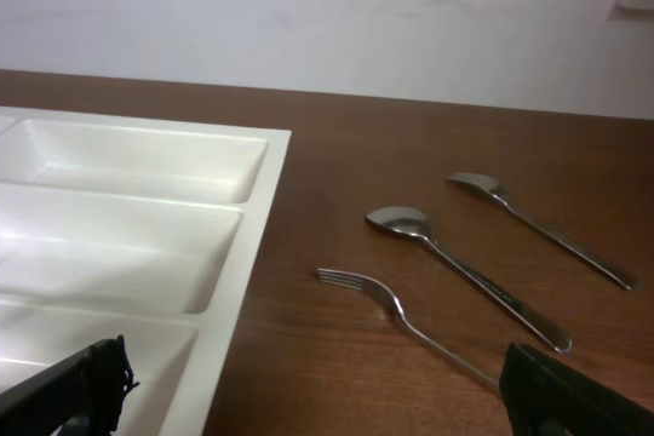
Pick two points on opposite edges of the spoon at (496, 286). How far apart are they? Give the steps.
Real size ≈ 17.7 cm
Edge pixels: (383, 208), (569, 337)
Apparent size = √((569 − 383)² + (337 − 208)²) = 226 px
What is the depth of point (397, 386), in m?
0.246
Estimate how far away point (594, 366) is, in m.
0.261
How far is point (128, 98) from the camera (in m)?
0.552
